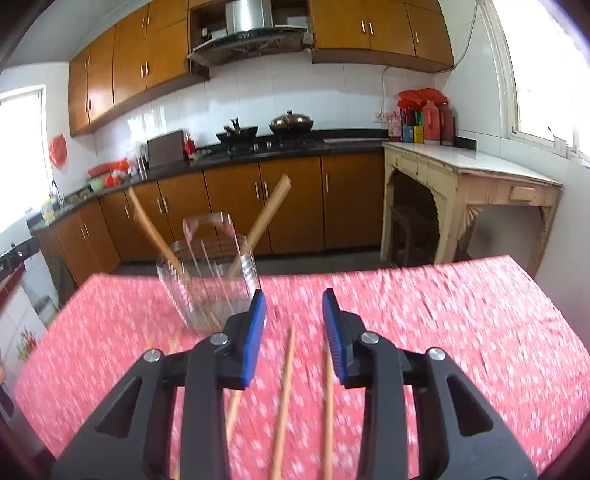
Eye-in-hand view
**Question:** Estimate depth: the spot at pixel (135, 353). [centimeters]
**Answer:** 27.4

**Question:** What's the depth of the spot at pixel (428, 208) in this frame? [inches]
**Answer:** 43.4

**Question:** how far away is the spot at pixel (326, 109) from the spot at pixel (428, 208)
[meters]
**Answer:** 1.098

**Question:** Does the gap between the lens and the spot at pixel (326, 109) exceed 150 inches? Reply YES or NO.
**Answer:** NO

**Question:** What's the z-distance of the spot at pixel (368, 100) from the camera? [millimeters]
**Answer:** 1513

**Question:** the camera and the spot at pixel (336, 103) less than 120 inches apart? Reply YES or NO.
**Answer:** YES

